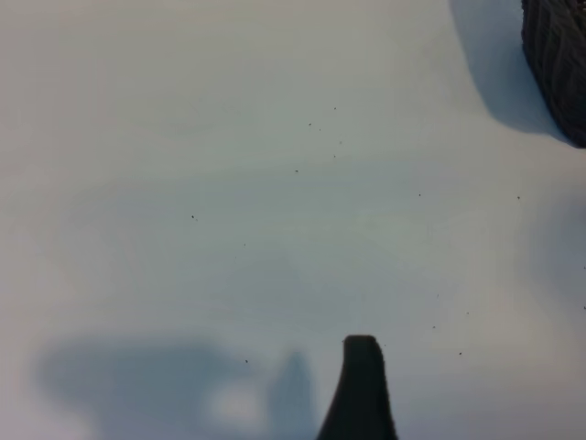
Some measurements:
what's the real distance the point at (490, 388) to the point at (93, 270)
Report lengths in cm. Use a full sentence.
Answer: The distance from the point at (490, 388) to the point at (93, 270) is 28.3 cm.
what's the real distance the point at (450, 355) to the point at (456, 111)
Report lengths in cm. Use a full sentence.
Answer: The distance from the point at (450, 355) to the point at (456, 111) is 21.9 cm.
what's the real distance the point at (191, 184) to the point at (150, 164)
Report lengths in cm. Use a full sentence.
Answer: The distance from the point at (191, 184) to the point at (150, 164) is 4.0 cm.
closest to cam between the point at (191, 184) and the point at (490, 388)? Use a full sentence.
Answer: Weighing the point at (191, 184) against the point at (490, 388) for camera distance, the nearer is the point at (490, 388).
How much distance separates the camera from the point at (456, 111), in cm? Use a full sentence.
Answer: Measured from the camera, the point at (456, 111) is 42.8 cm away.
Of the point at (316, 302) and the point at (150, 164), which sits deeper in the scene? Use a full sentence.
Answer: Checking the point at (316, 302) against the point at (150, 164), the farther from the camera turns out to be the point at (150, 164).
From the camera, how far is the point at (450, 355), in cm? Use a full sentence.
Answer: The point at (450, 355) is at a depth of 31.9 cm.
What's the camera's distance to the point at (93, 270), in cm? Use a full sentence.
Answer: The distance from the camera to the point at (93, 270) is 34.2 cm.
